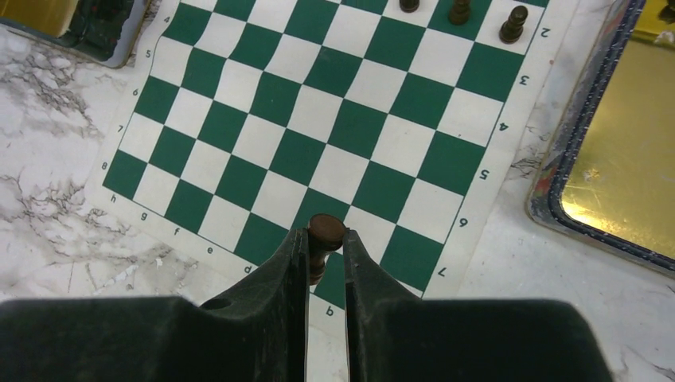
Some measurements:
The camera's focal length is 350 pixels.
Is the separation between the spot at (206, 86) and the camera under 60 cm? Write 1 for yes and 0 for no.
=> 1
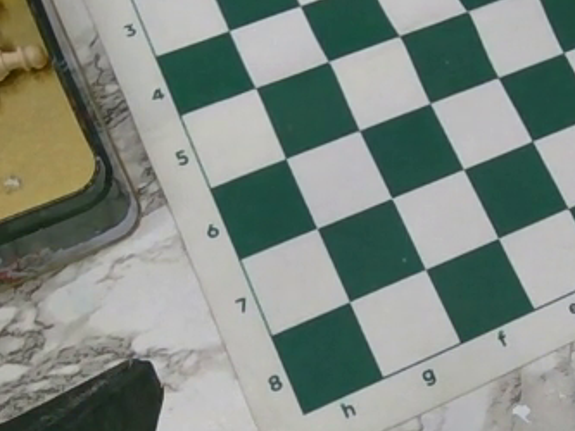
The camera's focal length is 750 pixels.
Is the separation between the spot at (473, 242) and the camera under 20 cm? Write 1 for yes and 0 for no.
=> 0
